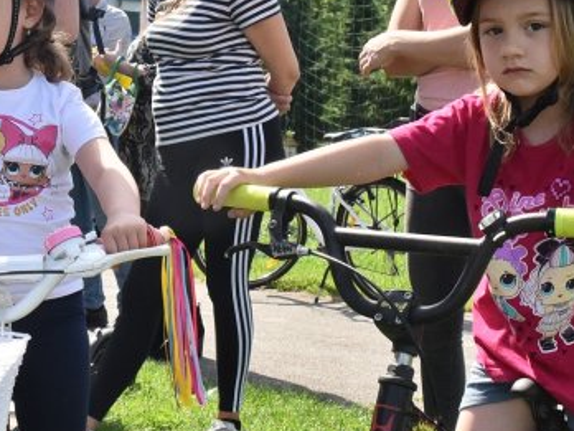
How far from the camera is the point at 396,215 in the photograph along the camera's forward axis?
9.37 m

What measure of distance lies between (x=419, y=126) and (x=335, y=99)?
13658 millimetres

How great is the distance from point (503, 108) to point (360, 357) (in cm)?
426

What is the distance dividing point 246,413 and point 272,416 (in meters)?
0.12

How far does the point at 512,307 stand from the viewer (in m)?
2.47

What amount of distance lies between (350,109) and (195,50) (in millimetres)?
12839

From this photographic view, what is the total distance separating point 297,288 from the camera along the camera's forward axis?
8.99m

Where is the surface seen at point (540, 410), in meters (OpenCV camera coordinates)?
(0.55, 0.42, 2.52)

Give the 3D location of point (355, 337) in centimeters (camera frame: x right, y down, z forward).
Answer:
(42, 76, 721)

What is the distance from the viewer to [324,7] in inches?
673

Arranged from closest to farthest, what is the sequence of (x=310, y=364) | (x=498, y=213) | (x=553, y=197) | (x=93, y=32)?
(x=498, y=213) → (x=553, y=197) → (x=93, y=32) → (x=310, y=364)

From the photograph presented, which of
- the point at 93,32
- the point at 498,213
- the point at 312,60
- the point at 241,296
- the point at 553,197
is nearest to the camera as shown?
the point at 498,213

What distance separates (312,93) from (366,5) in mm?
4758

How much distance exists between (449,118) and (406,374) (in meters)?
0.74

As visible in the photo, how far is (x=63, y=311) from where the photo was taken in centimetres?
273

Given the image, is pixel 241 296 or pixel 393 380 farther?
pixel 241 296

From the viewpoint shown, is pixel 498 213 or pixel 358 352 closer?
pixel 498 213

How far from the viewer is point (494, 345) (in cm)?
257

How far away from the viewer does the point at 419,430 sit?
2154 millimetres

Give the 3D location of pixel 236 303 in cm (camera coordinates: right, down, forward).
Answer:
(-20, 35, 457)

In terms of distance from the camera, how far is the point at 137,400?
5.35 m

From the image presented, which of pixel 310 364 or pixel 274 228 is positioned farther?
pixel 310 364

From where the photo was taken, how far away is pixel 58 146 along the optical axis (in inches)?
109
